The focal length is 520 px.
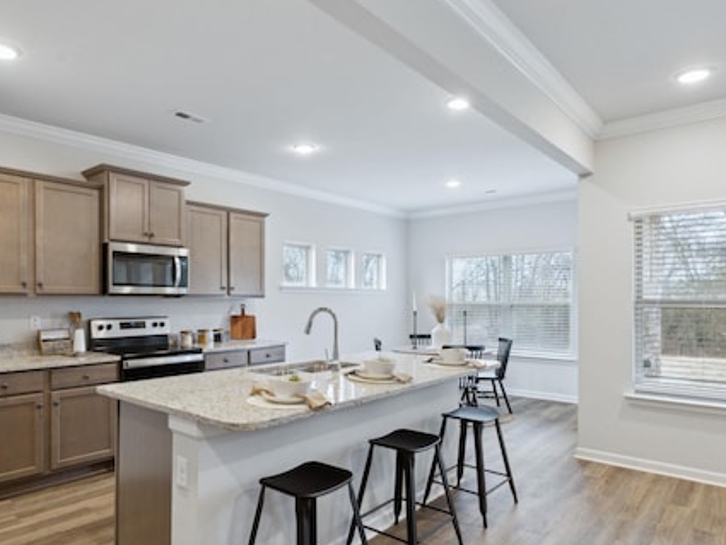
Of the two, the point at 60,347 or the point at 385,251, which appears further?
the point at 385,251

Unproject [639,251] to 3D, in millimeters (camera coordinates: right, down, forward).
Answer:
(2104, -143, 4280)

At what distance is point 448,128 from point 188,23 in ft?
7.71

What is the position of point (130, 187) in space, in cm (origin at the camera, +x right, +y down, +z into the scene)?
(-194, -71, 417)

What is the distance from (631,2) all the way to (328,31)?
1.44 m

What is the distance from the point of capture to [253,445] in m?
2.17

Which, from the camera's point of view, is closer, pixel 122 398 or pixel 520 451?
pixel 122 398

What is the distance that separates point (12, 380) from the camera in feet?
10.3

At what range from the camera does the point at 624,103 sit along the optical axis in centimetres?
400

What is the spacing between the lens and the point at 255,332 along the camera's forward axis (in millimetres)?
5517

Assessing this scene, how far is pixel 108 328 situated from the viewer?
4137 mm

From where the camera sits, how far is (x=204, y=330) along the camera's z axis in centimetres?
509

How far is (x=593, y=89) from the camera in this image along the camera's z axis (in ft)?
12.3

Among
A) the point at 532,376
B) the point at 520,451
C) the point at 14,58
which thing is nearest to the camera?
the point at 14,58

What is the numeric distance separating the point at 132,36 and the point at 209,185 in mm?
2699

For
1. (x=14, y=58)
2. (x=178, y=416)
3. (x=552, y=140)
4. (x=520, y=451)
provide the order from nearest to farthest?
(x=178, y=416), (x=14, y=58), (x=552, y=140), (x=520, y=451)

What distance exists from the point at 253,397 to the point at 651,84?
3.27 m

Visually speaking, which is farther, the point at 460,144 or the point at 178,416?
the point at 460,144

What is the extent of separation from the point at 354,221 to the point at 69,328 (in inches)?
166

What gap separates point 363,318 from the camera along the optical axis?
24.5 ft

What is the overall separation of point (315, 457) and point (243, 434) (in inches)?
20.4

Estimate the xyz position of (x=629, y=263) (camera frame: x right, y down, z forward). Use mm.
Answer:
(2042, -51, 4299)

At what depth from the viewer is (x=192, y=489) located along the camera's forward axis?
6.34ft
